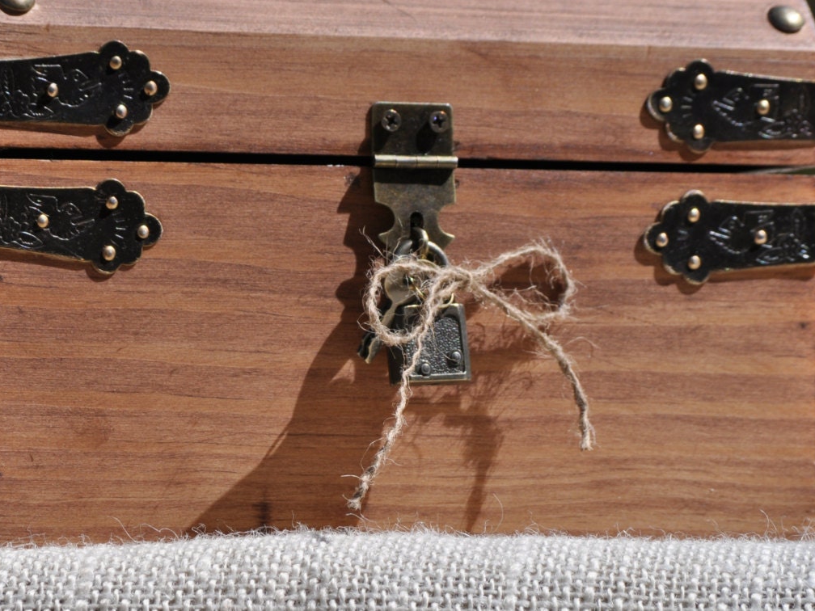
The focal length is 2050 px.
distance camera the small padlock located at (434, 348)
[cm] 52.5 cm
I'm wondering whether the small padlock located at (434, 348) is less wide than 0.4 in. No
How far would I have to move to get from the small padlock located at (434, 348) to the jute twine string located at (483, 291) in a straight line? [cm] 1.9 cm
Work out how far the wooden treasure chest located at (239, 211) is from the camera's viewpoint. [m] 0.524 m
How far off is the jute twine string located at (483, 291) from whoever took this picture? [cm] 52.4 cm
